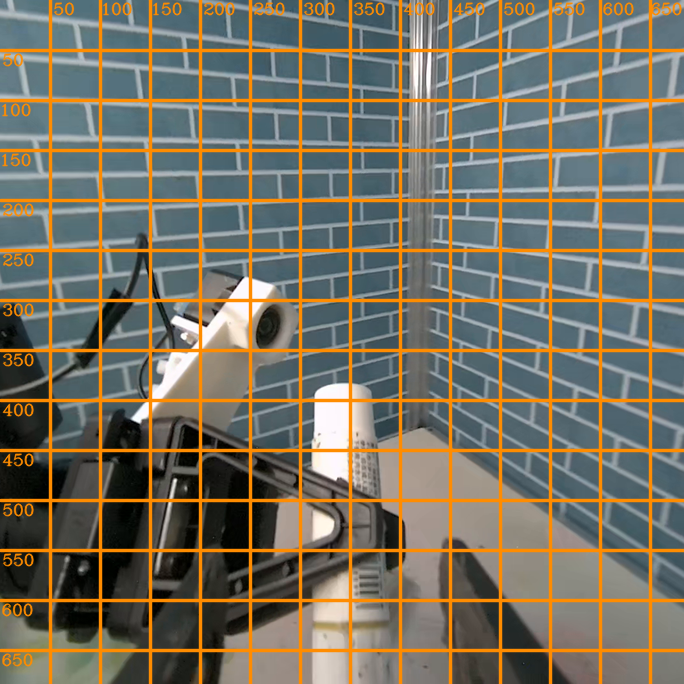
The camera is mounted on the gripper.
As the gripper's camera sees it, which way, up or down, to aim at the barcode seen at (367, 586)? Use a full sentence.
Seen from the hand camera, aiming at the barcode seen at (367, 586) calls for a shift down.
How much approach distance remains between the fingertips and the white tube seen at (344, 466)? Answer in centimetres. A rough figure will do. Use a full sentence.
Projected onto the approach axis, the distance from the fingertips to the white tube seen at (344, 466) comes to 5 centimeters.
